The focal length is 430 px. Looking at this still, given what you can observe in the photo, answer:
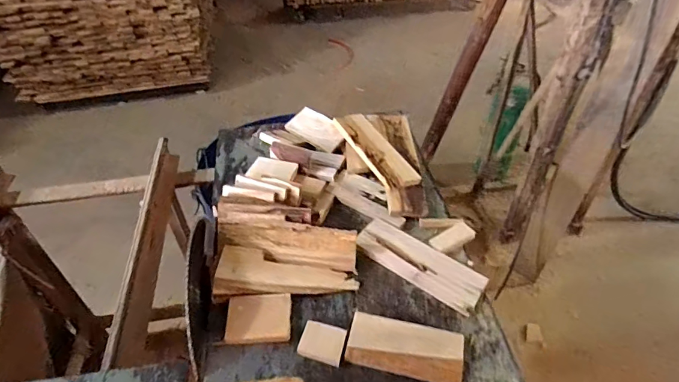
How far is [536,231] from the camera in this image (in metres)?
1.44

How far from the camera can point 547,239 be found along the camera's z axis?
1450mm

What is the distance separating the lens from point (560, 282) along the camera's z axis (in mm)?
1497

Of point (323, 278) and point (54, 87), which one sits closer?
point (323, 278)

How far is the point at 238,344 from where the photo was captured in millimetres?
578

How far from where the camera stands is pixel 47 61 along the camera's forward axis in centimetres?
202.6

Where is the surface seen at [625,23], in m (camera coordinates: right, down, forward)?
(0.695, -0.407, 1.078)

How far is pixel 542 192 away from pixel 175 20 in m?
1.83

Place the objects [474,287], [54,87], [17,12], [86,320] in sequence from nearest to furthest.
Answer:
[474,287], [86,320], [17,12], [54,87]

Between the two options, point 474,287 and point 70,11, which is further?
point 70,11

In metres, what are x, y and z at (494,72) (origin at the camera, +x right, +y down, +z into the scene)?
(0.598, -0.455, 1.687)

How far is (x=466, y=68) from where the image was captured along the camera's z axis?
4.212 ft

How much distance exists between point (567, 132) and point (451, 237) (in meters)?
0.79

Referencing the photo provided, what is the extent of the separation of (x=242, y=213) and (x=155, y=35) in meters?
1.83

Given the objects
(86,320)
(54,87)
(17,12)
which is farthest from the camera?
(54,87)

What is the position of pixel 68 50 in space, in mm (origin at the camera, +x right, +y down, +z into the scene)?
(-1322, -685, 2044)

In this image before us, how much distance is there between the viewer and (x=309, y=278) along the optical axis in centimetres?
66.0

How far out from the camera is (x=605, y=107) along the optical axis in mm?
1179

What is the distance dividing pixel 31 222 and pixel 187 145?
1.03 m

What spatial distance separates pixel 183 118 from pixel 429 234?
78.21 inches

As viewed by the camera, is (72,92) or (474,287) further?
(72,92)

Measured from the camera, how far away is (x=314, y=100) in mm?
2333

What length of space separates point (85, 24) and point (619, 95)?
7.211 feet
